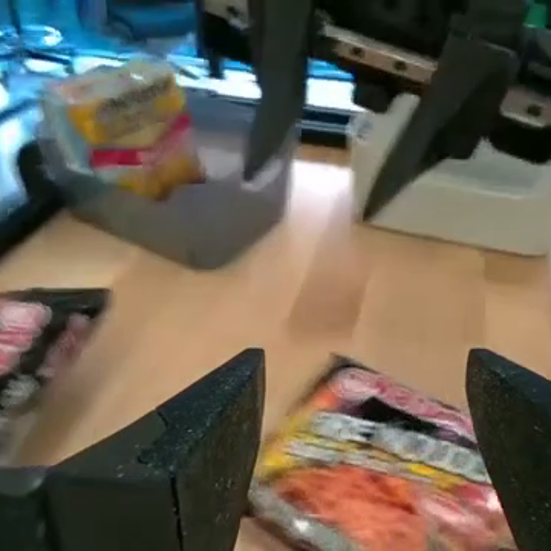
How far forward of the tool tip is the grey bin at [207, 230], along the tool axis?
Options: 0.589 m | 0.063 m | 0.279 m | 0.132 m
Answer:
0.279 m
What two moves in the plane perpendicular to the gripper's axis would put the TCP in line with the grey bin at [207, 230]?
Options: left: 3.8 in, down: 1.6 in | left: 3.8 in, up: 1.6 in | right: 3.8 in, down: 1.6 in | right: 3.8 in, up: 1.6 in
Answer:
left: 3.8 in, down: 1.6 in
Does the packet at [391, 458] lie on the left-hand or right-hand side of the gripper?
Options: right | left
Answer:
right
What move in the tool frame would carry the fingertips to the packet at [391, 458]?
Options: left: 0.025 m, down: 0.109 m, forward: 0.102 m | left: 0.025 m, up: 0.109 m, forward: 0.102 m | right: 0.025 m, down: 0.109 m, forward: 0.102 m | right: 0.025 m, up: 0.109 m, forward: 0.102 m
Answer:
right: 0.025 m, down: 0.109 m, forward: 0.102 m
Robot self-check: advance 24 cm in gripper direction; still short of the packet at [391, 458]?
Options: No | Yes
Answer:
No
